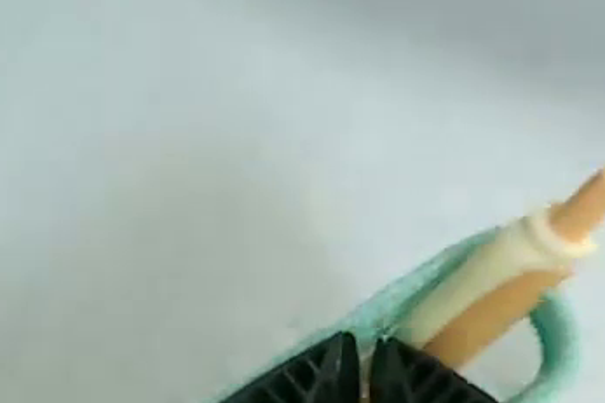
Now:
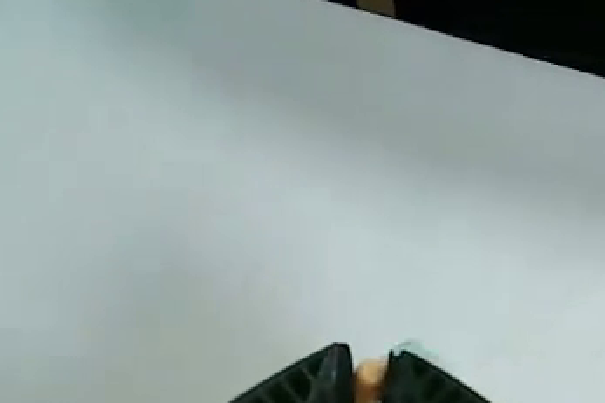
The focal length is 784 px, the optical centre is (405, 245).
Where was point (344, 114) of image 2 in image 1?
out of view
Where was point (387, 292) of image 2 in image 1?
[422, 194]
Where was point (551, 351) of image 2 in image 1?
[600, 269]
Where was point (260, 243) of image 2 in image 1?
[284, 132]
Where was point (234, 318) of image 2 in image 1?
[252, 212]
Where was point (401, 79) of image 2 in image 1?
out of view
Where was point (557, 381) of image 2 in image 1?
[603, 302]
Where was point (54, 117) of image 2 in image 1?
out of view
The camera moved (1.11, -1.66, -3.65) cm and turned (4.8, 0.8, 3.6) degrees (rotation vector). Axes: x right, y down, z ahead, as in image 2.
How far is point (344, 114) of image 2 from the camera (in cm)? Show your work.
In image 1: out of view, so can't triangulate
Estimated depth ≈ 42.3 cm
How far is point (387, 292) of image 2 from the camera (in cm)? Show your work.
In image 1: (422, 194)
Lens distortion: small
Without the rotation = (422, 194) rotated by (-4.8, -0.8, -3.6) degrees = (410, 259)
Disparity in y = 259 - 292 = -33 px
Pixels from centre = 259 - 245 = 14 px
Depth = (focal length × move down - pixels from centre × move ahead) / disparity = (784 × (-1.66) - 14 × (-3.65)) / (-33) = (-1301.44 - (-51.1)) / (-33) = -1250.34 / (-33) = 37.9 cm
